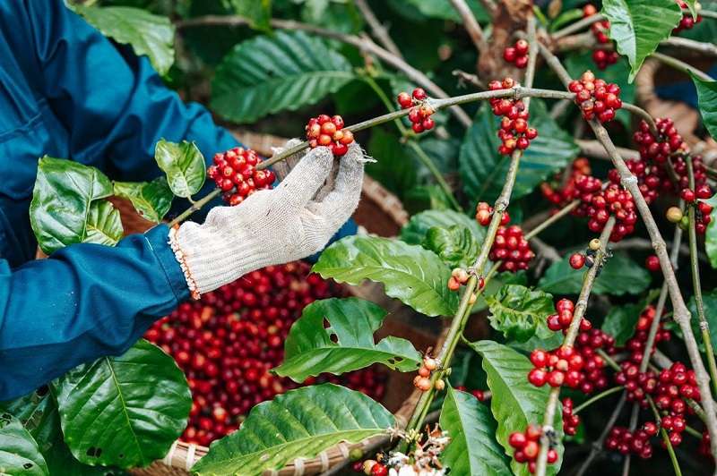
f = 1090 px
In this photo, of point (629, 318) and the green leaf at pixel (341, 341), the one closer to the camera is the green leaf at pixel (341, 341).
The camera sees the white knitted glove at pixel (272, 221) at a depth of 38.3 in.
Point (437, 260) is at a depth of 38.8 in.
The vector from the green leaf at pixel (341, 341) to the white knitted glove at pixel (272, 221) has a length of 4.9 in.
Relative to the camera, point (8, 51) sits at a depth of 42.4 in.
Relative to the camera, point (139, 247) sits at a depth of 37.9 in.
